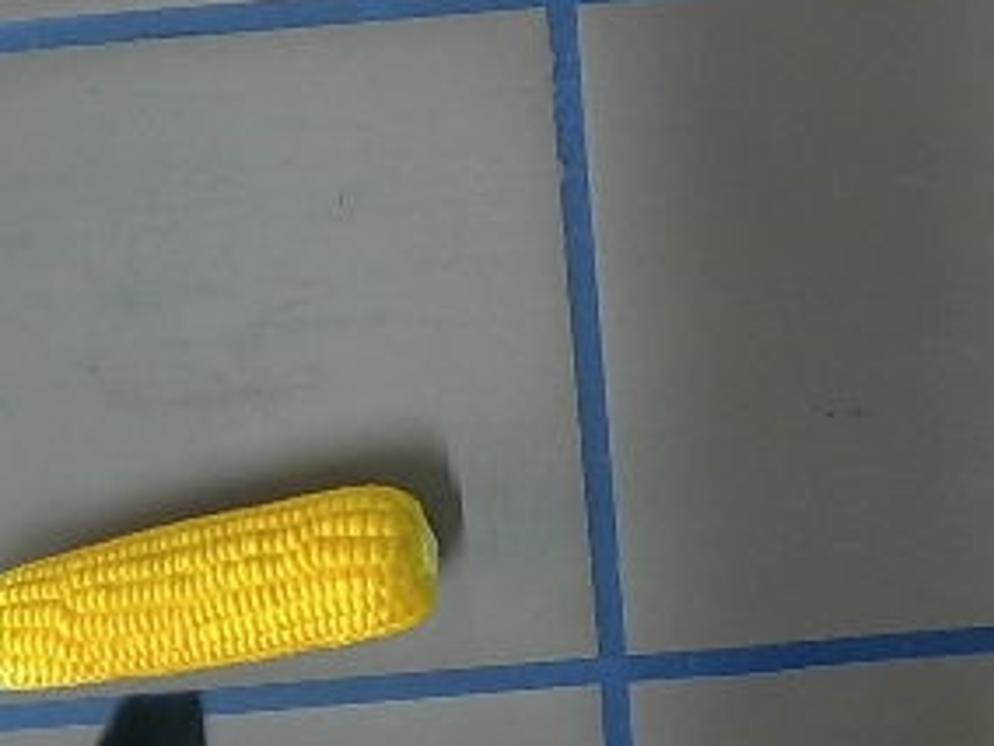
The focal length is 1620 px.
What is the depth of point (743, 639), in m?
0.562
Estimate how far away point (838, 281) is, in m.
0.543
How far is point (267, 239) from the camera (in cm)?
54.3
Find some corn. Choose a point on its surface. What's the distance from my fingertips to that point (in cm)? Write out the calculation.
Where the fingertips would meet: at (688, 724), depth: about 16.0 cm
Corn: at (323, 572), depth: about 51.0 cm
Forward = object depth - fingertip depth = 51.0 - 16.0 = 35.0 cm
Right of the fingertips: about -8.9 cm
Down from the fingertips: about 8.0 cm
Straight-line distance = sqrt(forward^2 + right^2 + down^2) = sqrt(35.0^2 + (-8.9)^2 + 8.0^2) = 37.0 cm
